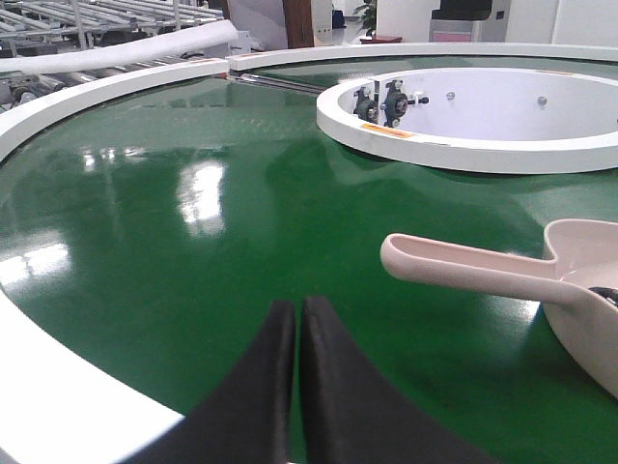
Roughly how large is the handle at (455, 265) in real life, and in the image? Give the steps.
Real span ≈ 11.6 cm
Edges: (381, 253), (575, 285)
Apparent span = √((575 − 381)² + (285 − 253)²) = 197 px
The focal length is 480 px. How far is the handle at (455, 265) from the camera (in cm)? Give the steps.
Depth = focal length × real span ÷ apparent span = 480 × 11.6 ÷ 197 = 28.3 cm
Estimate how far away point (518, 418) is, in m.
0.275
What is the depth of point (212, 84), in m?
1.242
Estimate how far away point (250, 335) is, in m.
0.348
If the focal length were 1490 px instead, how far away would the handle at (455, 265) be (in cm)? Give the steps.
Depth = focal length × real span ÷ apparent span = 1490 × 11.6 ÷ 197 = 87.7 cm
